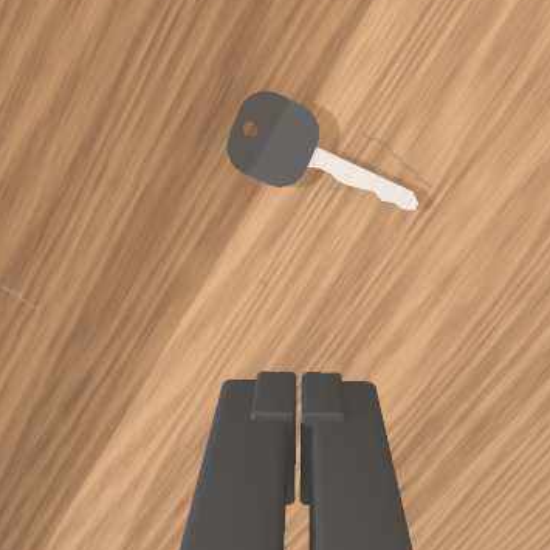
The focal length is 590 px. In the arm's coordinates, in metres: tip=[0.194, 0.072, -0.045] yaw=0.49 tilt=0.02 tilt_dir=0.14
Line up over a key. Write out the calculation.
Key: pixel (296, 149)
Going straight down, the gripper lands at: (296, 313)
Error right in the image ≈ -0.001 m
Error up in the image ≈ 0.047 m
Image right, in the arm's axes = (cos(yaw), sin(yaw)) = (cos(0.49), sin(0.49)) = (0.882, 0.471)
Image up, in the arm's axes = (-sin(yaw), cos(yaw)) = (-0.471, 0.882)
Move = error right × image right + error up × image up = -0.001 × (0.882, 0.471) + 0.047 × (-0.471, 0.882) = (-0.023, 0.041) m
Goal = tip + move = (0.194, 0.072) + (-0.023, 0.041) = (0.171, 0.113) m
Distance to move = √((-0.023)² + 0.041²) = 0.047 m
Lined up to begin with (within 0.02 m)? 0.047 ≥ 0.02, so no
